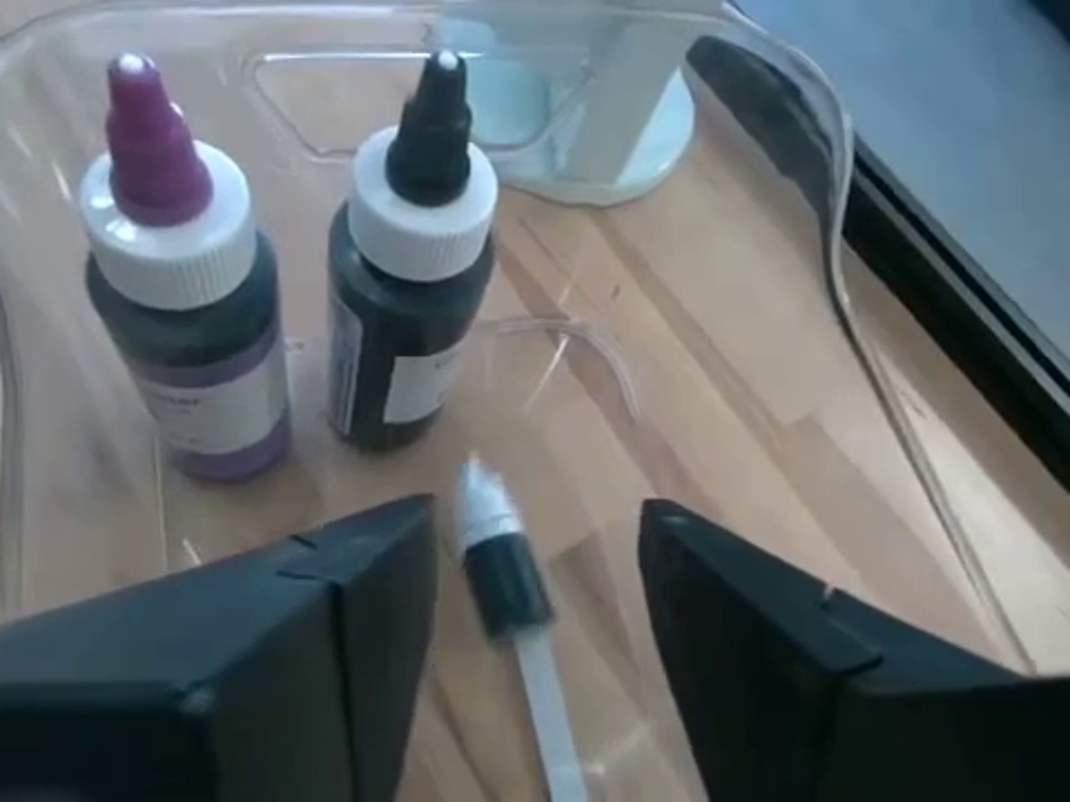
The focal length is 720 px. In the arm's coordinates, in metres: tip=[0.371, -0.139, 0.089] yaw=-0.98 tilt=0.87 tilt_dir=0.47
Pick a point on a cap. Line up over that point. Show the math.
Cap: pixel (424, 192)
Going straight down, the gripper lands at: (463, 647)
Offset right in the image ≈ -0.022 m
Offset up in the image ≈ 0.059 m
Image right, in the arm's axes = (cos(yaw), sin(yaw)) = (cos(-0.98), sin(-0.98)) = (0.557, -0.830)
Image up, in the arm's axes = (-sin(yaw), cos(yaw)) = (0.830, 0.557)
Move = offset right × image right + offset up × image up = -0.022 × (0.557, -0.830) + 0.059 × (0.830, 0.557) = (0.037, 0.051) m
New position = tip + move = (0.371, -0.139) + (0.037, 0.051) = (0.408, -0.088) m
Length of the move = √(0.037² + 0.051²) = 0.063 m
Lined up to begin with (within 0.02 m)? 0.063 ≥ 0.02, so no
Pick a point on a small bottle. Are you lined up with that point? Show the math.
Small bottle: pixel (181, 275)
Going straight down, the gripper lands at: (463, 647)
Offset right in the image ≈ -0.061 m
Offset up in the image ≈ 0.040 m
Image right, in the arm's axes = (cos(yaw), sin(yaw)) = (cos(-0.98), sin(-0.98)) = (0.557, -0.830)
Image up, in the arm's axes = (-sin(yaw), cos(yaw)) = (0.830, 0.557)
Move = offset right × image right + offset up × image up = -0.061 × (0.557, -0.830) + 0.040 × (0.830, 0.557) = (-0.001, 0.073) m
New position = tip + move = (0.371, -0.139) + (-0.001, 0.073) = (0.370, -0.066) m
Length of the move = √((-0.001)² + 0.073²) = 0.073 m
Lined up (within 0.02 m)? 0.073 ≥ 0.02, so no
